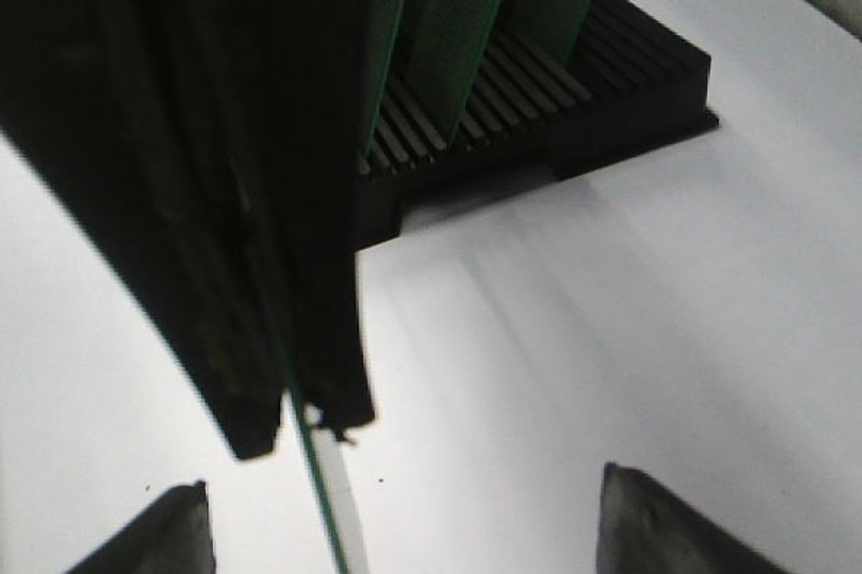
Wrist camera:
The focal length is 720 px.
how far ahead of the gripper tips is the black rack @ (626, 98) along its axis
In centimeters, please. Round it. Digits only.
27
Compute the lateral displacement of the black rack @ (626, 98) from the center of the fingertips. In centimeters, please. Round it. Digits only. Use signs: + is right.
11
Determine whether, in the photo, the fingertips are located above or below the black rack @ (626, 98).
below
